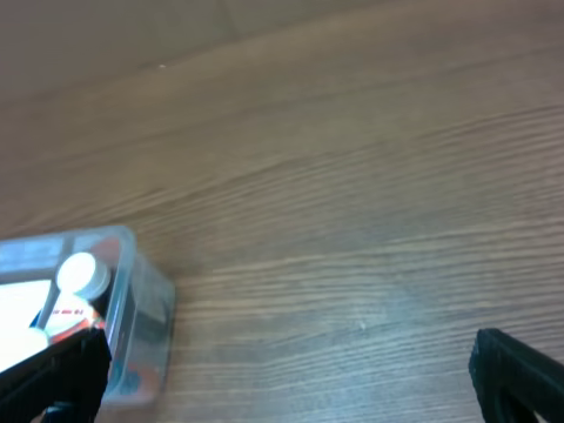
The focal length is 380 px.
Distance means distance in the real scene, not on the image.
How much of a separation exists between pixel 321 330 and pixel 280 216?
0.123m

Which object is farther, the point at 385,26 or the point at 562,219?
the point at 385,26

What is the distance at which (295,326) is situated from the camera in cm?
33.1

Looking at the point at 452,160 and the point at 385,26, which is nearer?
the point at 452,160

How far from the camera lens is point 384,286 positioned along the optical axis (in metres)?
0.330

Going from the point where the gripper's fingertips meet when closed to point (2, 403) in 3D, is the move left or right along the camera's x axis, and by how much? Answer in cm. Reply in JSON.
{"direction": "left", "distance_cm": 4.6}

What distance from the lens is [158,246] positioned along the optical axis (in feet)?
1.356

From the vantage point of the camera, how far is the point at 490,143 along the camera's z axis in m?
0.376

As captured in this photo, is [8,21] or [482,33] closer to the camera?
[482,33]

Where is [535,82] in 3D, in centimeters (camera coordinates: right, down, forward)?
(27.0, -13.7, 40.0)

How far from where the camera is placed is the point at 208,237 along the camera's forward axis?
402 mm

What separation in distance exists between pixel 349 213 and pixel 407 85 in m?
0.183

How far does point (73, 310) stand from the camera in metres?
0.351

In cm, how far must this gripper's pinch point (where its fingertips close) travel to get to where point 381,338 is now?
23.8

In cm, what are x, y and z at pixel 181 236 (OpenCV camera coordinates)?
(-10.8, 2.7, 41.2)

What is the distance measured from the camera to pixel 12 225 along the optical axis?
489 mm

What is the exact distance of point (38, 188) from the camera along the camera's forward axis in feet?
1.684

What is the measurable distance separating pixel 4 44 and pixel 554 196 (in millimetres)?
724

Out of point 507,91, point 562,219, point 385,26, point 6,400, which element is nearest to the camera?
point 6,400

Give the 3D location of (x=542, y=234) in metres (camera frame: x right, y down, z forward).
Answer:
(0.220, 0.019, 0.318)

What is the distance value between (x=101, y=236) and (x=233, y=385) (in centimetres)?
16.3

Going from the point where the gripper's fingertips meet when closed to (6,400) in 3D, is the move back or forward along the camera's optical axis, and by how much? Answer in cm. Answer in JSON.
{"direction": "back", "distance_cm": 3.2}

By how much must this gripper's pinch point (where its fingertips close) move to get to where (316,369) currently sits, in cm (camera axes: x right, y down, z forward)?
(2.8, 9.4, 21.4)

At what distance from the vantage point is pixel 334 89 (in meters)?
0.470

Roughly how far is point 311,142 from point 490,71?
0.216 metres

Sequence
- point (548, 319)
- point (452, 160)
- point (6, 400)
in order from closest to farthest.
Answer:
point (6, 400) → point (548, 319) → point (452, 160)

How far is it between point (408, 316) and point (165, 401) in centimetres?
21.8
